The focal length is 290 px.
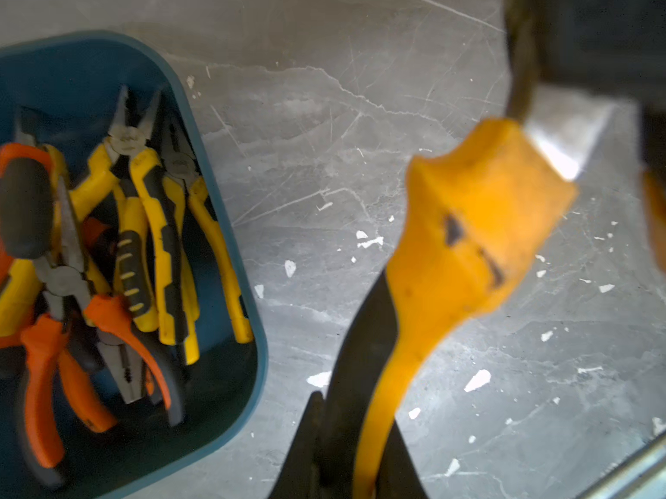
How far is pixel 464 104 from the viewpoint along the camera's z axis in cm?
26.8

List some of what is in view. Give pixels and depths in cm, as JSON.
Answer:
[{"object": "teal storage box", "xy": [59, 53], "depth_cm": 17.7}]

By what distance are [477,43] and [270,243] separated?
10.51 inches

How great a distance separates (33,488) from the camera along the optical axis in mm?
166

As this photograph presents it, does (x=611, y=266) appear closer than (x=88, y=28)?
No

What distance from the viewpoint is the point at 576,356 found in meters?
0.26

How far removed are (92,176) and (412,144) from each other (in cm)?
24.2

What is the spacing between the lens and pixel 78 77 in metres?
0.20

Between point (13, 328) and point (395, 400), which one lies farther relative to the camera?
point (13, 328)

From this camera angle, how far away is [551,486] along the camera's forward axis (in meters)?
0.25

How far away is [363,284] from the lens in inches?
9.77

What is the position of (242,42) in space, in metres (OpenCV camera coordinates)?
(-0.078, -0.168, 0.250)

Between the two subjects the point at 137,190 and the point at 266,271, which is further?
the point at 266,271

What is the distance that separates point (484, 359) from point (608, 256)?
15.9 centimetres

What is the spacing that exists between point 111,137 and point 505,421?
0.38 metres

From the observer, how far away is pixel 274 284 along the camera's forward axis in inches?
9.48

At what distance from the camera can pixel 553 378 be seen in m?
0.26

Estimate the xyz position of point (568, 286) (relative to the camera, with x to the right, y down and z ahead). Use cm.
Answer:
(22.3, 3.3, 26.7)
